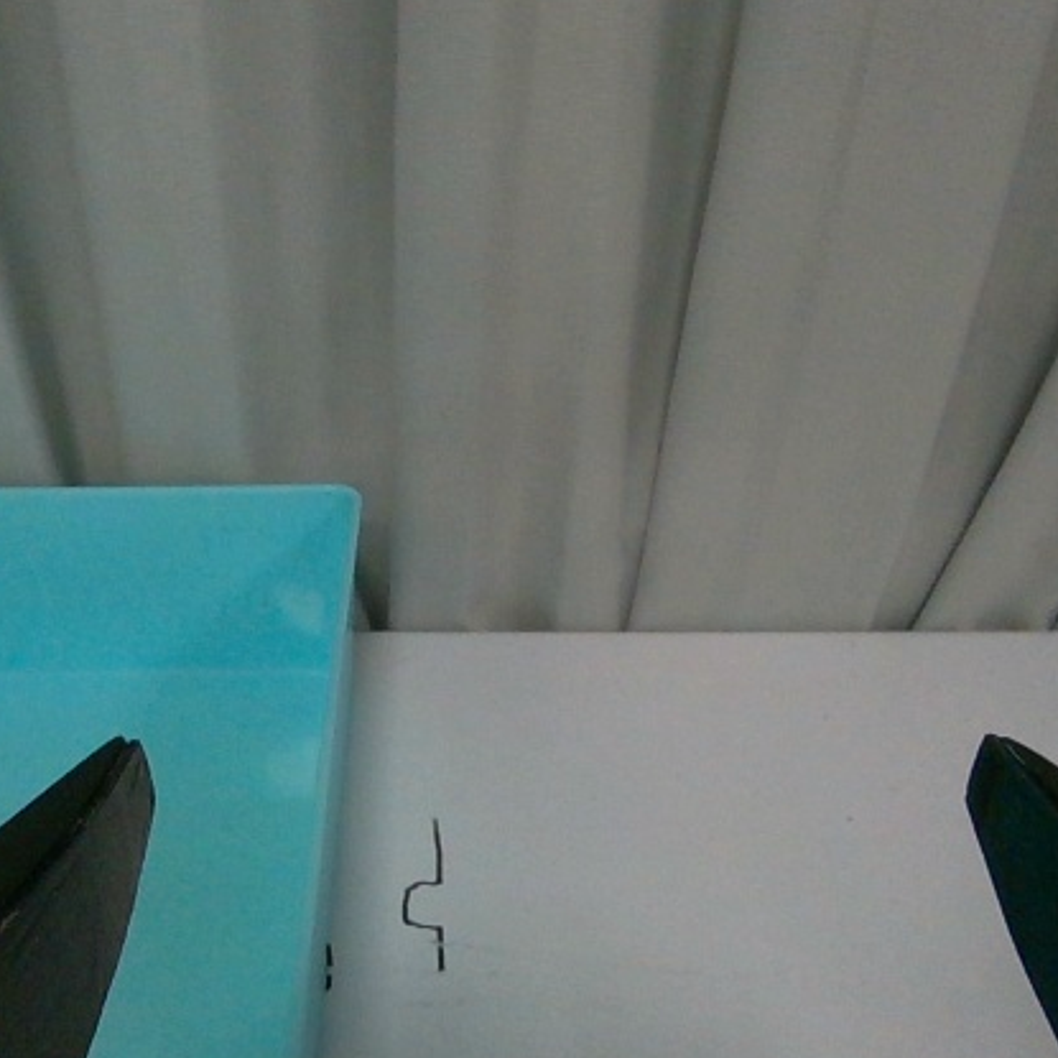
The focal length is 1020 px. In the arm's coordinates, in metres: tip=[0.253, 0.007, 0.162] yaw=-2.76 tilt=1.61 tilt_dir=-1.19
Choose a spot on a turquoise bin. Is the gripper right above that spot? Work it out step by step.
Turquoise bin: at (24, 646)
Going straight down, the gripper lands: below the picture
Offset right in the picture ≈ -0.210 m
Offset up in the picture ≈ 0.331 m
Picture right, in the arm's axes = (cos(yaw), sin(yaw)) = (cos(-2.76), sin(-2.76)) = (-0.928, -0.372)
Picture up, in the arm's axes = (-sin(yaw), cos(yaw)) = (0.372, -0.928)
Move = offset right × picture right + offset up × picture up = -0.210 × (-0.928, -0.372) + 0.331 × (0.372, -0.928) = (0.318, -0.229) m
Goal = tip + move = (0.253, 0.007) + (0.318, -0.229) = (0.571, -0.222) m
Distance to move = √(0.318² + (-0.229)²) = 0.392 m
Lined up (within 0.02 m)? 0.392 ≥ 0.02, so no
